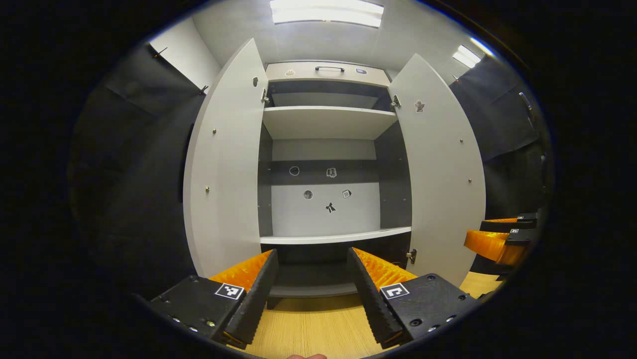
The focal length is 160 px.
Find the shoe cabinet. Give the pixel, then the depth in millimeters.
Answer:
[326, 75], 410 millimeters

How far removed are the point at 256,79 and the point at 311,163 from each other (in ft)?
1.307

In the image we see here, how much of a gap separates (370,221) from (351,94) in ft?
1.818

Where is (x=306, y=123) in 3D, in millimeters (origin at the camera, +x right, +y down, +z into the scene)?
(-34, -209, 476)

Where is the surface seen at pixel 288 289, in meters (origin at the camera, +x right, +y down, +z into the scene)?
(-0.080, 0.335, 0.339)

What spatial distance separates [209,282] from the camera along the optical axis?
63 millimetres

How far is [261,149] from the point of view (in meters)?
0.432

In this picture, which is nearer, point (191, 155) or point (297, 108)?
point (191, 155)

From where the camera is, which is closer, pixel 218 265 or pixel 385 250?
pixel 218 265

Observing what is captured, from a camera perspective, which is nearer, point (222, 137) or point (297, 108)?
point (222, 137)

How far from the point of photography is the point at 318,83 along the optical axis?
0.425 meters

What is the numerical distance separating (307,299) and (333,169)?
51.2 centimetres

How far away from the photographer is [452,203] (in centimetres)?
24.0

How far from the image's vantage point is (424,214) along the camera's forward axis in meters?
0.334

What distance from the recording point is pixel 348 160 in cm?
61.7

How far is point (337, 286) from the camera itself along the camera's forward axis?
354mm

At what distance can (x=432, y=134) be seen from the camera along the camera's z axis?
288mm

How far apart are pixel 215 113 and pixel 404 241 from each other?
554mm
